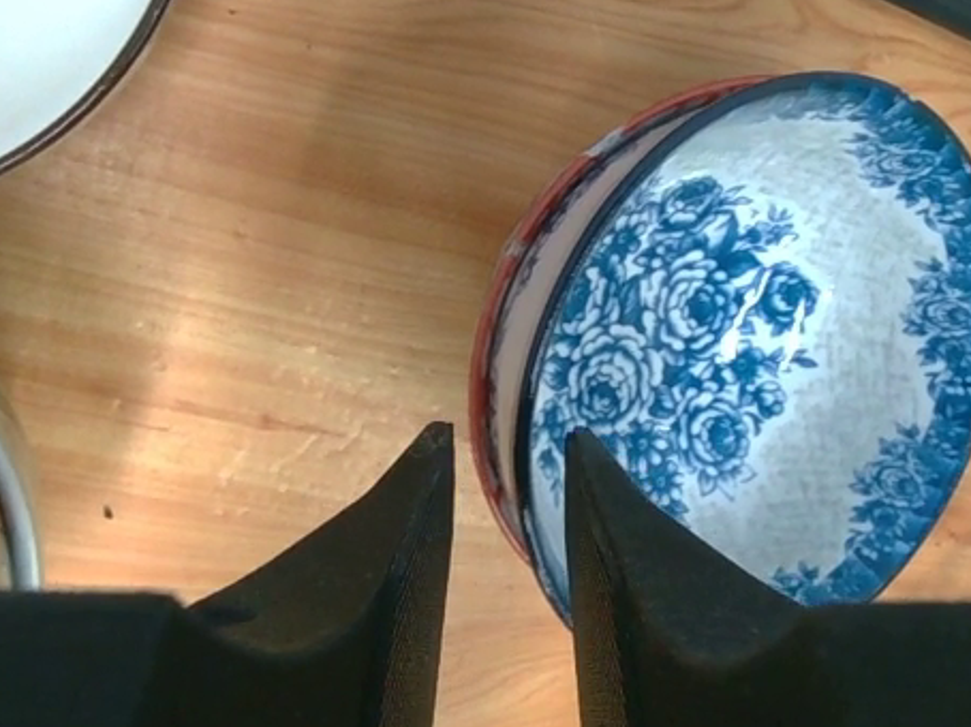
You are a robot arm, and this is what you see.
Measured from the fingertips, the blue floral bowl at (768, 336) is 9 cm away.
